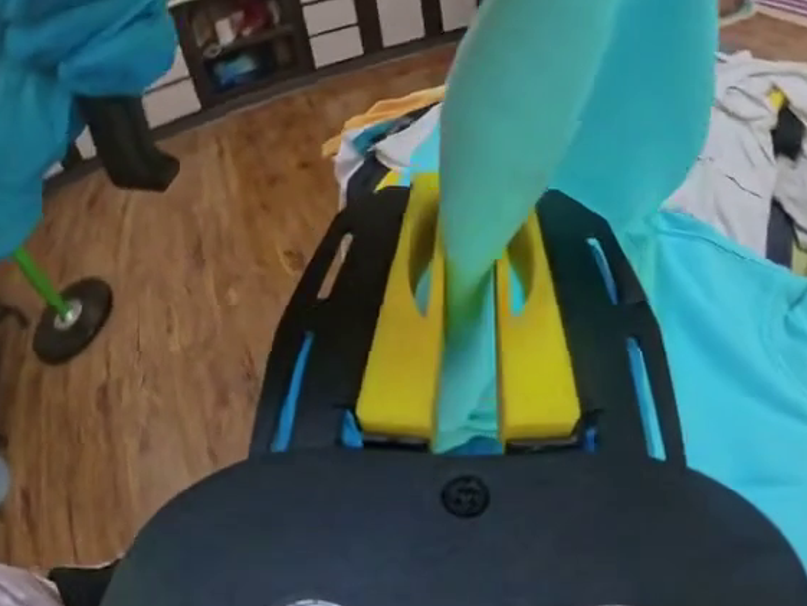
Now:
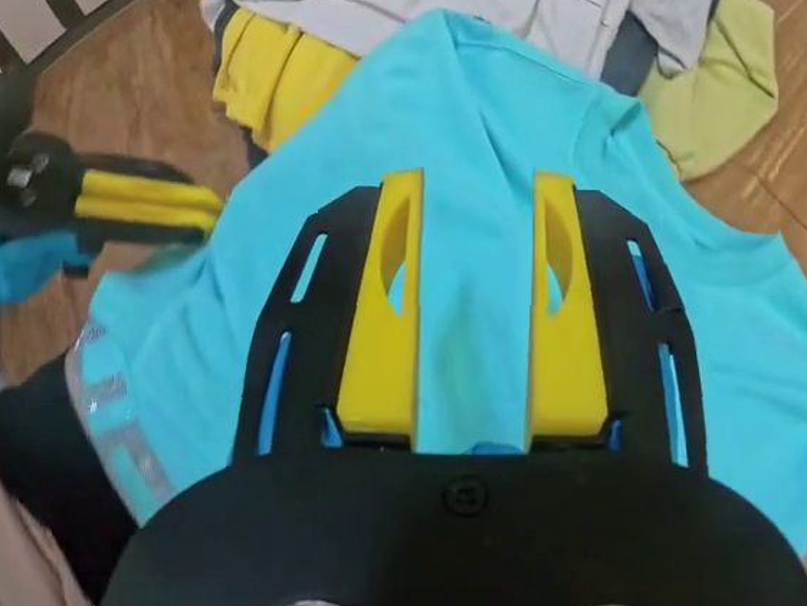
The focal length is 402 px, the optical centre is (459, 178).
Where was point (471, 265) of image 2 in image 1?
[730, 439]
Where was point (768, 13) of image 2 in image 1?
out of view
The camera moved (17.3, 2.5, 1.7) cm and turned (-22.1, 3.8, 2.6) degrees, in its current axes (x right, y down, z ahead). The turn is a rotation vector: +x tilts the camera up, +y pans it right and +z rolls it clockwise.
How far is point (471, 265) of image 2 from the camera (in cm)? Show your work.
Same point in image 1: (730, 439)
Lens distortion: too large to triangulate
Depth by eye: about 25.7 cm
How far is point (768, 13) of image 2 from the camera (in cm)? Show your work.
Same point in image 1: out of view, so can't triangulate
Depth by eye: about 36.8 cm
